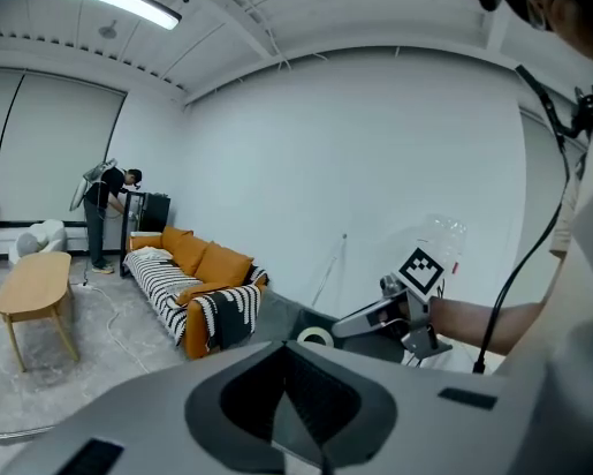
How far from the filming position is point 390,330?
0.225 m

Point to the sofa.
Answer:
(197, 281)

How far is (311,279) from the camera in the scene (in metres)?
1.254

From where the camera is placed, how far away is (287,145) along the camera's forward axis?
1431 millimetres

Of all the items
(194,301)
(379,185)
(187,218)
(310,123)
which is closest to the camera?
(194,301)

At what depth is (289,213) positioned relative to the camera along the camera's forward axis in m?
1.376

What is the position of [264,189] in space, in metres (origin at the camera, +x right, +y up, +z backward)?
(-0.277, 0.424, -1.509)

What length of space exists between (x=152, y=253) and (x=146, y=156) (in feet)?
5.515

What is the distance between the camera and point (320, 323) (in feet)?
0.859

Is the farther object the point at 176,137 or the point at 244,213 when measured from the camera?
the point at 176,137

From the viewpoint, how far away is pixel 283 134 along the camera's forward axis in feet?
4.778

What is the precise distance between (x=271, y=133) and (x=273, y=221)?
0.851 m

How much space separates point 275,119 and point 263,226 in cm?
103.3

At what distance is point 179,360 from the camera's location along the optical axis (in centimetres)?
87.0

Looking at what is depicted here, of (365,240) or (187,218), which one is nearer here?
(365,240)

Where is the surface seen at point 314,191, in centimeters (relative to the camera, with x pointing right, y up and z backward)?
(13.7, 33.7, -129.1)

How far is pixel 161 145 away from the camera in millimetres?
2148

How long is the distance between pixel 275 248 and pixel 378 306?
47.87 inches
